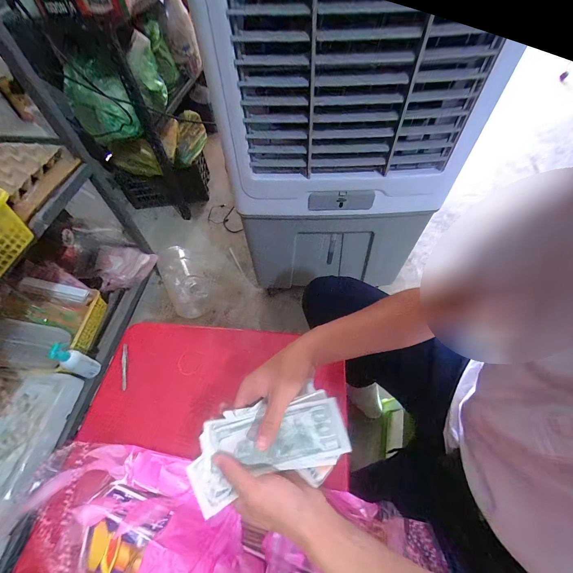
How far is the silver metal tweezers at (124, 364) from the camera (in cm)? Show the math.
Edges: (125, 344), (123, 391)
Physical size parallel to the image plane ≈ 8.5 cm
Size in the image = sqrt((125 - 123)^2 + (391 - 344)^2) = 47 px
Focal length ≈ 270 px
Distance = focal length * physical size / size in the image = 270 * 8.5 / 47 = 48.8 cm
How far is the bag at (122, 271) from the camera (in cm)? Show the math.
Edges: (95, 264), (156, 264)
Physical size parallel to the image plane ≈ 23.7 cm
Size in the image = 156 - 95 = 61 px
Distance = focal length * physical size / size in the image = 270 * 23.7 / 61 = 104.9 cm
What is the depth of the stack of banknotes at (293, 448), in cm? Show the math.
Edges: (187, 478), (344, 424)
Physical size parallel to the image plane ≈ 19.3 cm
Size in the image = sqrt((344 - 187)^2 + (478 - 424)^2) = 166 px
Distance = focal length * physical size / size in the image = 270 * 19.3 / 166 = 31.4 cm
